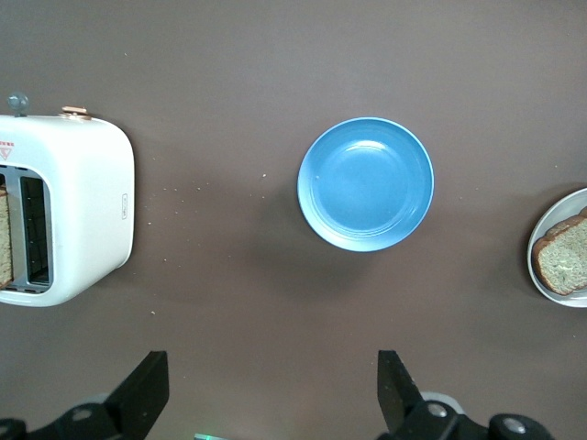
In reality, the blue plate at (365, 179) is 196 mm wide.
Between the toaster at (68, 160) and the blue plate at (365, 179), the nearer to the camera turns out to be the toaster.
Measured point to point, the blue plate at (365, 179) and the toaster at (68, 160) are 385 mm apart.
